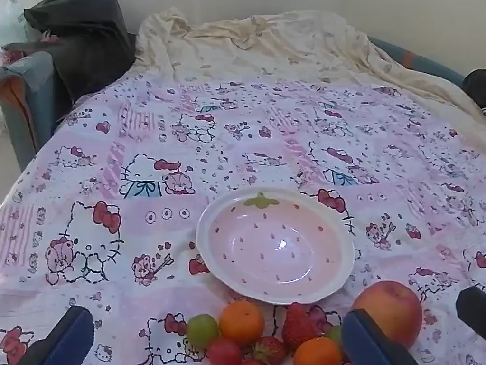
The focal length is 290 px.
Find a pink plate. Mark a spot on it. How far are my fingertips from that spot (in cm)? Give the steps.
Where the fingertips would meet: pixel (216, 302), depth ≈ 13.1 cm
Pink plate: pixel (271, 244), depth ≈ 37.7 cm
Ahead = object depth − fingertip depth = 37.7 − 13.1 = 24.6 cm
Right of the fingertips ≈ 7.2 cm
Down from the fingertips ≈ -1.1 cm
Straight-line distance = √(ahead² + right² + down²) = √(24.6² + 7.2² + (-1.1)²) = 25.7 cm
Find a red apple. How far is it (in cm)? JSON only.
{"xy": [393, 306], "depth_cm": 23.1}
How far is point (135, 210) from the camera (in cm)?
37.4
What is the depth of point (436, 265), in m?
0.323
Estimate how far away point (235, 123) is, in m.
0.594
